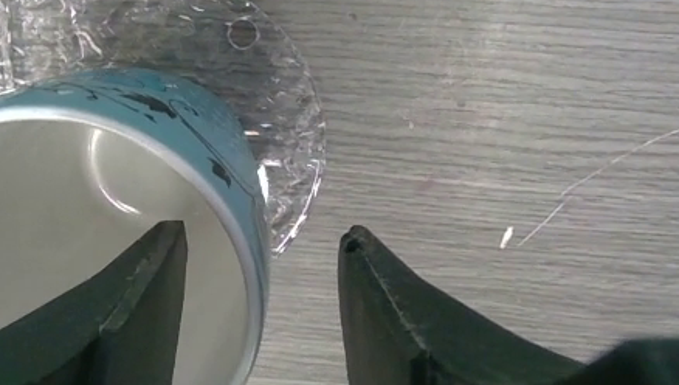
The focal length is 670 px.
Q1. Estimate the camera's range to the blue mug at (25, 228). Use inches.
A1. Around 7.1 in.

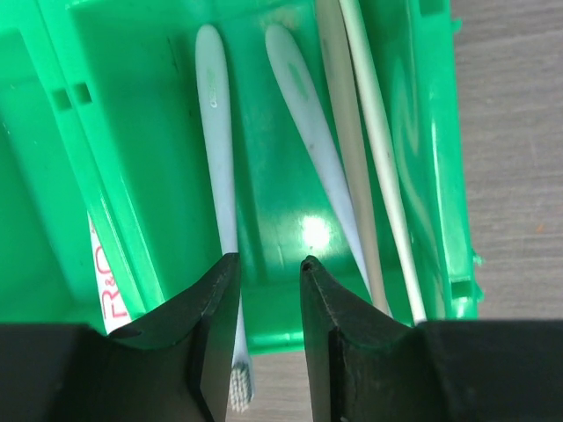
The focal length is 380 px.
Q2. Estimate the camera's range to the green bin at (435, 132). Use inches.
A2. Around 4.6 in.

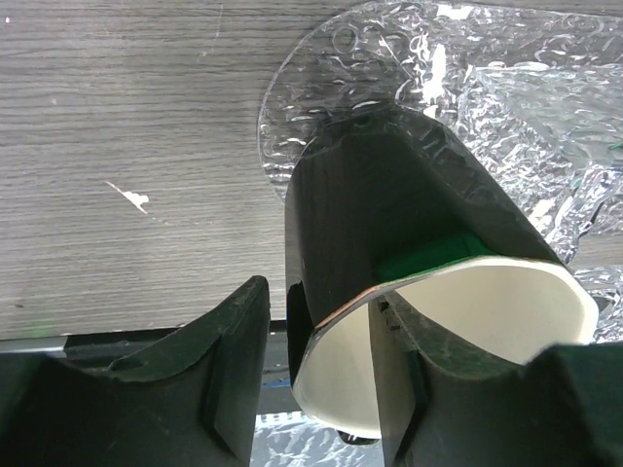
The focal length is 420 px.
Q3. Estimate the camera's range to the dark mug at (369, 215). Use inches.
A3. Around 4.4 in.

